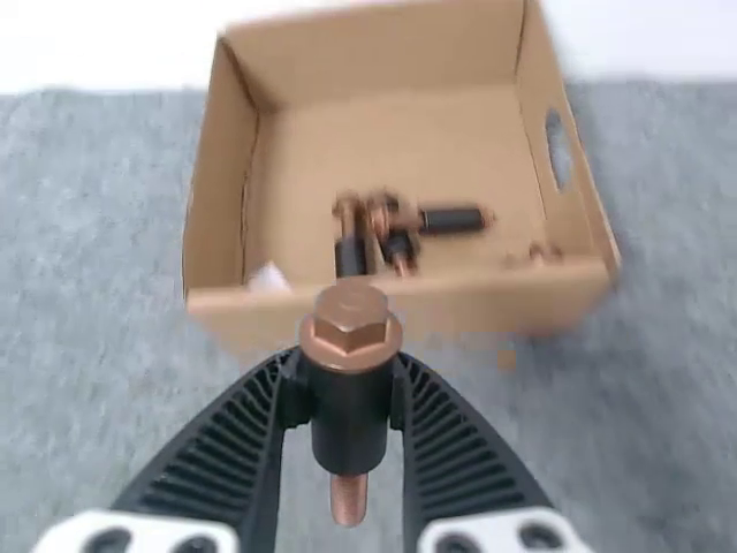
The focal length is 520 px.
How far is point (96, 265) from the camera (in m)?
0.33
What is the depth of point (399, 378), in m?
0.12
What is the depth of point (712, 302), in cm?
27.9
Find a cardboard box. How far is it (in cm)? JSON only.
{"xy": [423, 100], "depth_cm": 36.6}
